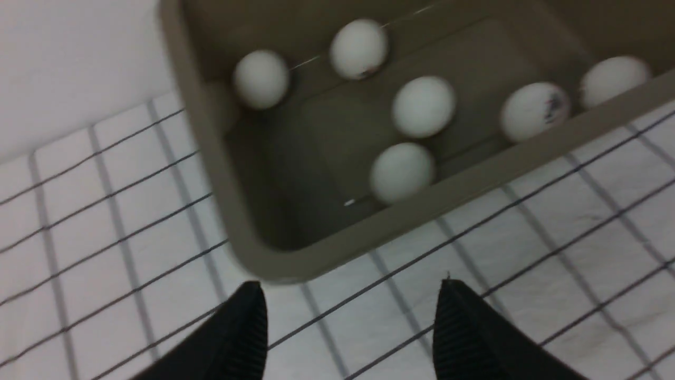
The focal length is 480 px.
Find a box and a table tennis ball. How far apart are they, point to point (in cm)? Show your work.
Box: at (289, 154), depth ≈ 34.3 cm
Table tennis ball: at (359, 48), depth ≈ 33.9 cm
Offset in the image plane ≈ 9.1 cm
Depth offset = 34.3 - 33.9 = 0.4 cm
Distance = √(offset in the image plane² + depth offset²) = √(9.1² + 0.4²) = 9.1 cm
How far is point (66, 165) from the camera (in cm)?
36.1
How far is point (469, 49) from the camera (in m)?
0.37
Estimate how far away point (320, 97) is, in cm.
36.3
